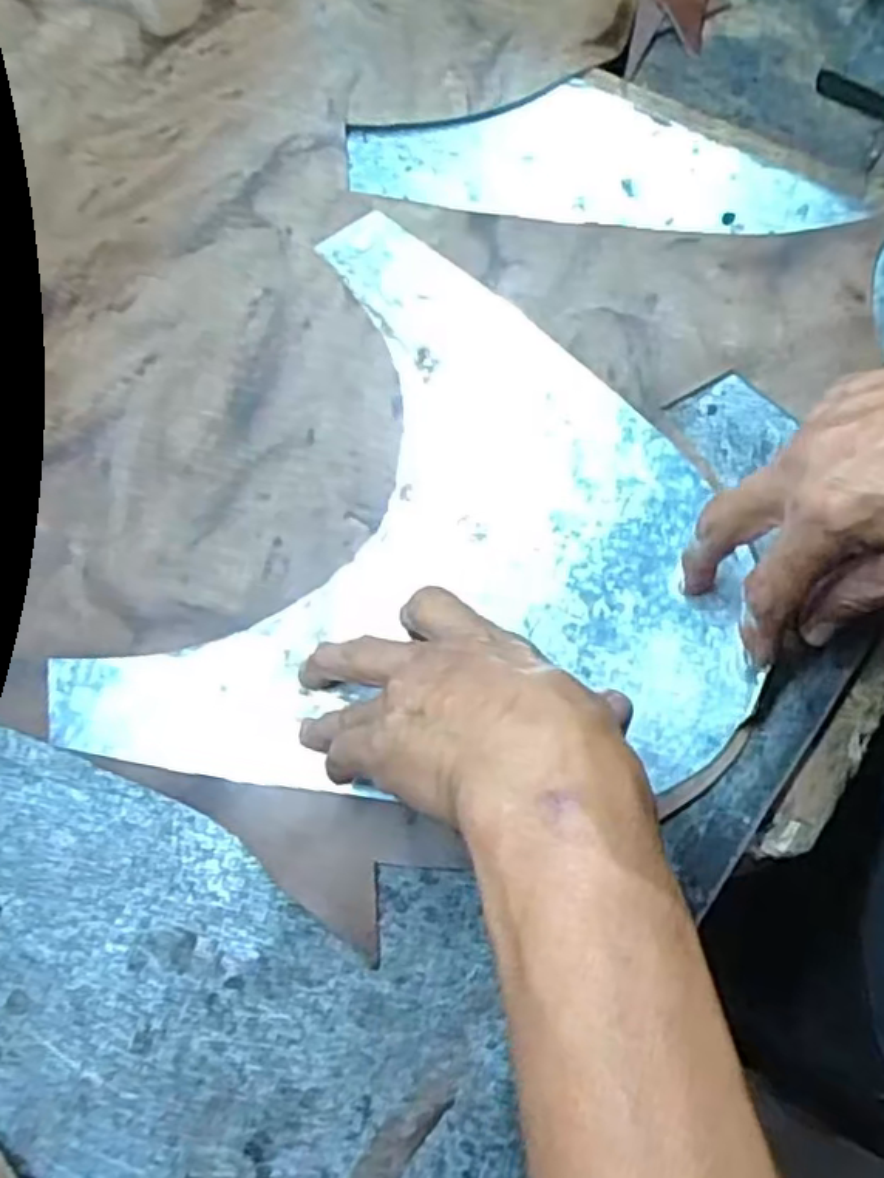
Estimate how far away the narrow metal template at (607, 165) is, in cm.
48.3
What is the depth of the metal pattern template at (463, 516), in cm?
42.2
